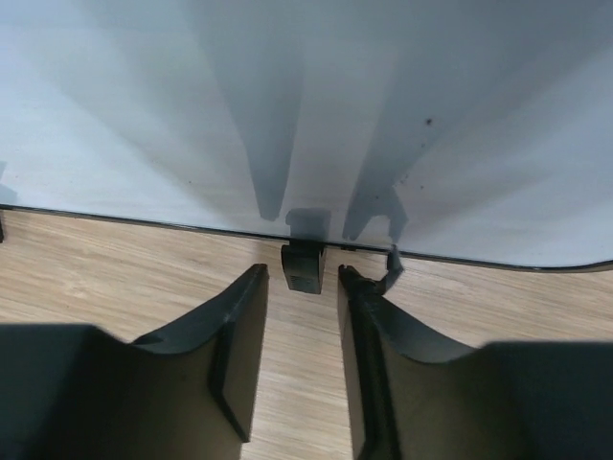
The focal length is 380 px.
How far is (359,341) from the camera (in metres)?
0.095

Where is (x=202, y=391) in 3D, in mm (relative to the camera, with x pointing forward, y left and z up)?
(64, 18, -28)

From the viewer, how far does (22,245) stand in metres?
0.175

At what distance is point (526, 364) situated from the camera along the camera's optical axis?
0.108ft

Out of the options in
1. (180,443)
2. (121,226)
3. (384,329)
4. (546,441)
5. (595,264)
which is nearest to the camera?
(546,441)

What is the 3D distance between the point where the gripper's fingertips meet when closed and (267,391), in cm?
7.5

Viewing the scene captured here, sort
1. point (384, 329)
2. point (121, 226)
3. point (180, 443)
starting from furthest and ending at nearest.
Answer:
point (121, 226) → point (384, 329) → point (180, 443)

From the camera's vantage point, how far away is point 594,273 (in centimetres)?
15.2

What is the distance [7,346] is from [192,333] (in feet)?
0.152

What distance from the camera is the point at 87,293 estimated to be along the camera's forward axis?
18.0 cm

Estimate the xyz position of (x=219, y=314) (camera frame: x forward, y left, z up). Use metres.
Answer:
(0.092, 0.022, -0.021)

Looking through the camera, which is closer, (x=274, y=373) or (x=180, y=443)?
(x=180, y=443)

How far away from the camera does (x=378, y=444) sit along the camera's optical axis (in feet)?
0.257

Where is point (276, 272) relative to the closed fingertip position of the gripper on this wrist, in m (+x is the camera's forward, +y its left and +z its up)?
(0.017, 0.011, -0.001)

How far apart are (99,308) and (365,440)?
0.151 metres

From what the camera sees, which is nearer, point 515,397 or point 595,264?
point 515,397

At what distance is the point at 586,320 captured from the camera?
15.9cm

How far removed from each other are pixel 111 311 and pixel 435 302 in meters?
0.153

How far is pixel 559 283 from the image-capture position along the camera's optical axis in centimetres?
15.5

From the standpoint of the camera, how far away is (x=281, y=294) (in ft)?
0.556

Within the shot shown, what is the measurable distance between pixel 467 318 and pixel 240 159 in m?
0.123

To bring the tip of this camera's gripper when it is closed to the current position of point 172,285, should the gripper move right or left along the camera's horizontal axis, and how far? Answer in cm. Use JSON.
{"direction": "left", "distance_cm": 6.0}

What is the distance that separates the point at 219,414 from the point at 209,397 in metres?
0.012

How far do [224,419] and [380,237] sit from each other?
85mm

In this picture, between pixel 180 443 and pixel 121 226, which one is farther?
pixel 121 226

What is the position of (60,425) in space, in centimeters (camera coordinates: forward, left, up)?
(3.3, 2.2, -1.7)

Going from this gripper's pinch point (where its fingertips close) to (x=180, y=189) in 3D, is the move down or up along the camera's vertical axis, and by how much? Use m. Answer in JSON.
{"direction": "up", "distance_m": 0.031}
